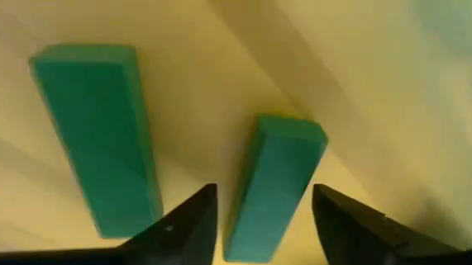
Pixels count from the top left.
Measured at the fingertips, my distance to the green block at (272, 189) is 2 millimeters.
